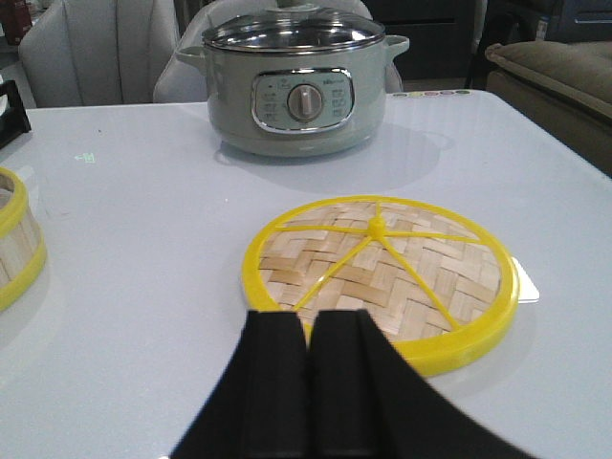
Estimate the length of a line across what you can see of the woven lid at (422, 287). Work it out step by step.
Actual size: about 21.4 cm
Endpoints: (263, 230), (509, 319)
Size in the image = sqrt((509 - 263)^2 + (319 - 230)^2) = 262 px
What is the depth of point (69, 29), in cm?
141.4
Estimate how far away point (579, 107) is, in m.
1.19
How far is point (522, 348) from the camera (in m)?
0.33
